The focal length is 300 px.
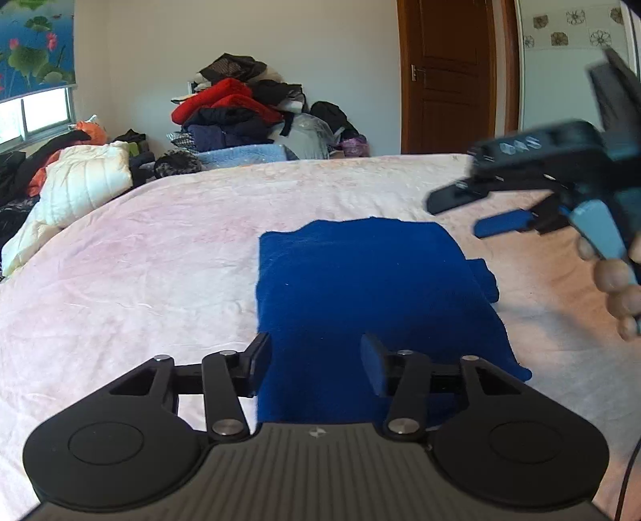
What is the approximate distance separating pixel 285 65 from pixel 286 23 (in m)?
0.371

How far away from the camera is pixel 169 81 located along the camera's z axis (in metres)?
2.006

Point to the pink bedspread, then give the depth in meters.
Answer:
[140, 273], 0.352 meters

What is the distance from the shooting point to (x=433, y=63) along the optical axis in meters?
1.909

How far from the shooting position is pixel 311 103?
7.010 ft

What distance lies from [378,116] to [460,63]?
0.903 meters

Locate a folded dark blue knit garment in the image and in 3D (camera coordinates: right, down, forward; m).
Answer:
(369, 289), at (0.044, 0.020, 0.254)

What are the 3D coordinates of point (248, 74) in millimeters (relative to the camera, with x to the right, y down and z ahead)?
(-447, -1231, 1617)

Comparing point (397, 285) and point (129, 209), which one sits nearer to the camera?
point (397, 285)

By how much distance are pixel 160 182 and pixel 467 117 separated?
8.163 feet

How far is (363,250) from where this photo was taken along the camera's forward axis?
0.315 metres

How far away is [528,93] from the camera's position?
102.7 centimetres

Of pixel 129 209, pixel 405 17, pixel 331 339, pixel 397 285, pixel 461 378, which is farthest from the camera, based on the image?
pixel 405 17

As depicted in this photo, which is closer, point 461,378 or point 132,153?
point 461,378

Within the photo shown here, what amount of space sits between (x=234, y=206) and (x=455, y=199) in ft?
1.372

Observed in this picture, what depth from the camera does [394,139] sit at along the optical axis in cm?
230.3

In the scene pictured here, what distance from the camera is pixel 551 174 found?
5.01 inches

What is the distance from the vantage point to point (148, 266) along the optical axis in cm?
36.5

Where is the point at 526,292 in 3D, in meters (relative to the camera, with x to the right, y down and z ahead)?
(0.233, 0.030, 0.276)

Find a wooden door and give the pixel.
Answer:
(453,76)
